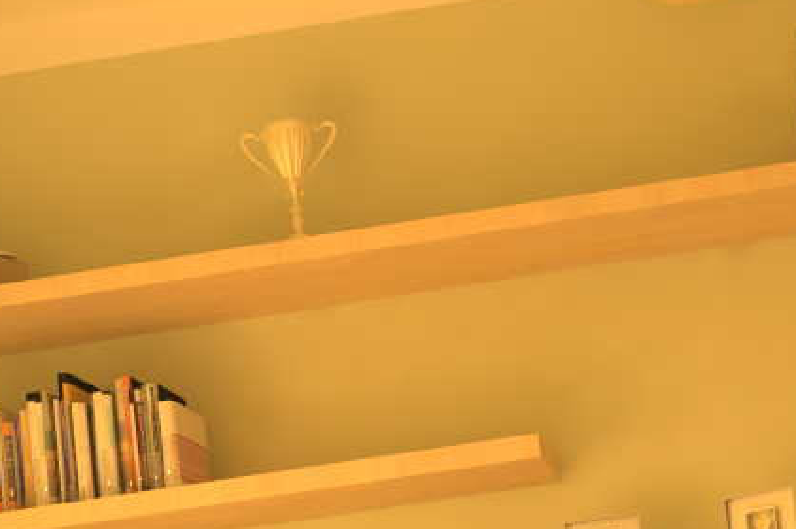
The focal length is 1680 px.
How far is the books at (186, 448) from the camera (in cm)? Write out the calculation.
Edge pixels: (172, 400), (181, 485)
True size: about 15.3 cm
Apparent size = sqrt((181 - 172)^2 + (485 - 400)^2) = 85 px
Depth = focal length * true size / apparent size = 1680 * 15.3 / 85 = 302.4 cm
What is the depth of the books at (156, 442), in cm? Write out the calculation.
Edge pixels: (161, 386), (156, 489)
True size: about 18.5 cm
Apparent size = sqrt((161 - 156)^2 + (489 - 386)^2) = 103 px
Depth = focal length * true size / apparent size = 1680 * 18.5 / 103 = 301.7 cm
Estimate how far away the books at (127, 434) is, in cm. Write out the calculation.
Edge pixels: (124, 375), (135, 493)
True size: about 21.3 cm
Apparent size = sqrt((135 - 124)^2 + (493 - 375)^2) = 119 px
Depth = focal length * true size / apparent size = 1680 * 21.3 / 119 = 300.7 cm
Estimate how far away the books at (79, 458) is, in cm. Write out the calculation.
Edge pixels: (75, 375), (78, 499)
True size: about 22.4 cm
Apparent size = sqrt((78 - 75)^2 + (499 - 375)^2) = 124 px
Depth = focal length * true size / apparent size = 1680 * 22.4 / 124 = 303.5 cm
